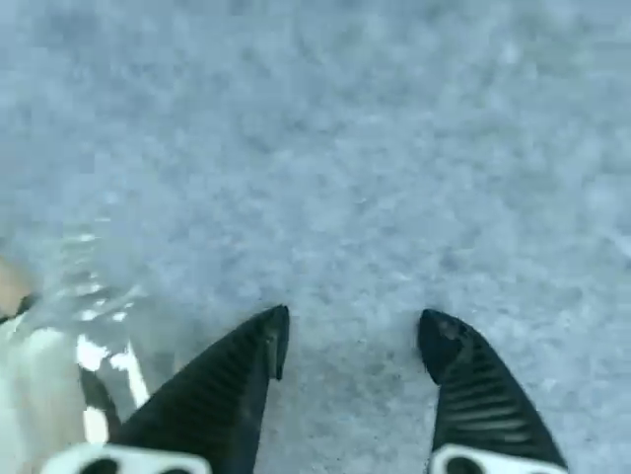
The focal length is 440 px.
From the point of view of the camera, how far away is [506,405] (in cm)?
8.7

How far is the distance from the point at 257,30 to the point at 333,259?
54mm

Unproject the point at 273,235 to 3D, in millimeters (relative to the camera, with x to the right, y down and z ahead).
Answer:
(-13, -1, 111)

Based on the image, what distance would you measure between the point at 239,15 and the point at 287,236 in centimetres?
5.0

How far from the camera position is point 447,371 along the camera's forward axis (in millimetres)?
96

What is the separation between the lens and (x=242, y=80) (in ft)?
0.317

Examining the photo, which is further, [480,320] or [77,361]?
[77,361]

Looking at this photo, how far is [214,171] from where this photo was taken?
0.348ft

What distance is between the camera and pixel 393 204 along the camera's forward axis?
10.3cm

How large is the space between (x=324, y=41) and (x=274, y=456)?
0.397ft

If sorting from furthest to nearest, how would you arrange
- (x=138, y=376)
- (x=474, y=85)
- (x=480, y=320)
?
(x=138, y=376)
(x=480, y=320)
(x=474, y=85)

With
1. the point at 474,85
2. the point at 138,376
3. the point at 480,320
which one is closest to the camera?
the point at 474,85

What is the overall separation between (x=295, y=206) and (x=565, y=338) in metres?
0.075

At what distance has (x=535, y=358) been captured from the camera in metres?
0.115

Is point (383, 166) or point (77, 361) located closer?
point (383, 166)

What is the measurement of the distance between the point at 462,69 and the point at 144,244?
87 mm

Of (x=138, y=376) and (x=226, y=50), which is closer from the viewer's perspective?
(x=226, y=50)

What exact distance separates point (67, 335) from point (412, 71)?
121mm

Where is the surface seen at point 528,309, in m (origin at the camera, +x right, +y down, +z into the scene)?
(0.050, 0.018, 0.109)

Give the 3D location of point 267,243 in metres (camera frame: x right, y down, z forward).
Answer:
(-0.015, 0.001, 0.112)

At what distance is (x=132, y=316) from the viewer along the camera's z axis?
127 millimetres

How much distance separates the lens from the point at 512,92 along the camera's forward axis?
0.293 ft

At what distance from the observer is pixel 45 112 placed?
106 mm
